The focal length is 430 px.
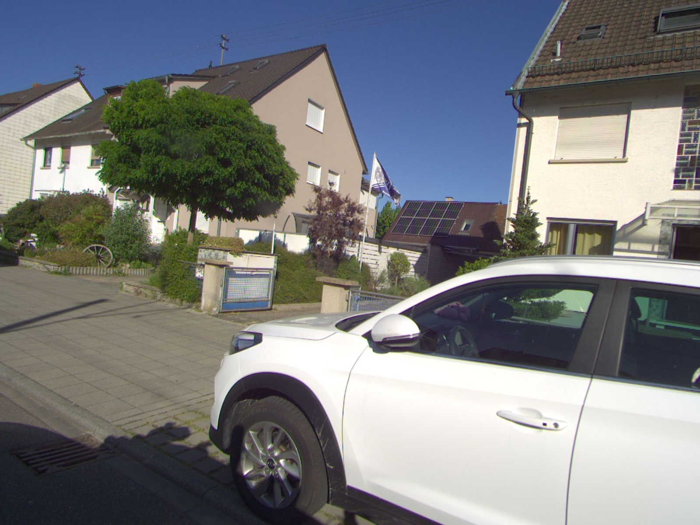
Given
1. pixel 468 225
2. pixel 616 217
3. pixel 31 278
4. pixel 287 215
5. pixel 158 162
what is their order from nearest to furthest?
pixel 158 162 → pixel 616 217 → pixel 31 278 → pixel 287 215 → pixel 468 225

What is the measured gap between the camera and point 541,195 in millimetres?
10720

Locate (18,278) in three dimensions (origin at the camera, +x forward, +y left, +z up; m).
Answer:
(11.11, 8.10, -0.37)

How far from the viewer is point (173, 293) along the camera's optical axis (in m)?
9.13

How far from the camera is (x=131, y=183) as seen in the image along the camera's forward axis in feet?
30.6

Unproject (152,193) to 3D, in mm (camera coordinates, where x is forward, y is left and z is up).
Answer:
(9845, 4335, 1451)

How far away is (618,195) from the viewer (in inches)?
385

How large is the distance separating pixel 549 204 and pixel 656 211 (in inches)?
89.8

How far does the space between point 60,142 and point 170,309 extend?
22.6 m

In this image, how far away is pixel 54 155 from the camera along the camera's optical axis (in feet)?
85.7

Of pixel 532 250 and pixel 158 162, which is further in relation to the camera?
pixel 158 162

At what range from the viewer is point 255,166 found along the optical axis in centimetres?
954

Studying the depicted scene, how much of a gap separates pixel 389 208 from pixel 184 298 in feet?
98.5

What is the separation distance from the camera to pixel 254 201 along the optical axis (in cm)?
1021

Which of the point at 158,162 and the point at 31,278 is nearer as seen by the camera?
the point at 158,162

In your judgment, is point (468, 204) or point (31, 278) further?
point (468, 204)

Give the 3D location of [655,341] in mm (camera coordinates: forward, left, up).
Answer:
(1656, -1230, -307)

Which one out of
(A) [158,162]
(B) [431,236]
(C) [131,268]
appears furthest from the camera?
(B) [431,236]

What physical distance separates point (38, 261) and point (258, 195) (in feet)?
24.6

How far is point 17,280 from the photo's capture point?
10.7 meters

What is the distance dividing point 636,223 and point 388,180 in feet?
23.6

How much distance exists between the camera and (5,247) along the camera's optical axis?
53.3 feet

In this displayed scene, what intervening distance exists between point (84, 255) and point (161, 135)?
22.2 feet
